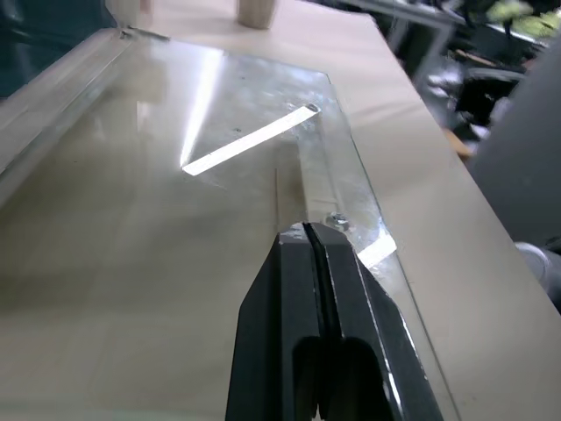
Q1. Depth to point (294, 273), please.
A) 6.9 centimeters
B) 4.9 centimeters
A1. A) 6.9 centimeters

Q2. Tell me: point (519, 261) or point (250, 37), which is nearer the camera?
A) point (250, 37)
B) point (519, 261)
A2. B) point (519, 261)

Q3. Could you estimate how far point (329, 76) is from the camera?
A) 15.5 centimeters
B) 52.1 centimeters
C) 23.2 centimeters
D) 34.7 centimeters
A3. D) 34.7 centimeters

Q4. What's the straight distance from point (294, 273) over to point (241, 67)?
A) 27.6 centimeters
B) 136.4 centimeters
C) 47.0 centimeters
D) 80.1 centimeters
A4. A) 27.6 centimeters

